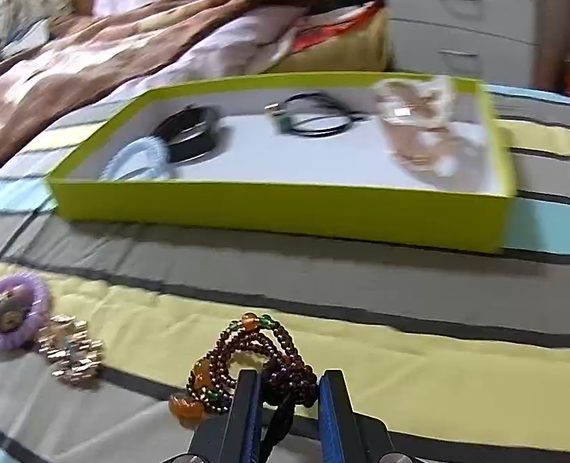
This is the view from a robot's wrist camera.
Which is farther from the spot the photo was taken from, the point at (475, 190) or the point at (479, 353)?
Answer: The point at (475, 190)
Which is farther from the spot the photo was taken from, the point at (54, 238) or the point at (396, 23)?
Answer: The point at (396, 23)
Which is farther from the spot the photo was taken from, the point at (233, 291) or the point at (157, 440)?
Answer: The point at (233, 291)
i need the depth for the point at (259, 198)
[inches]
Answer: 8.0 inches
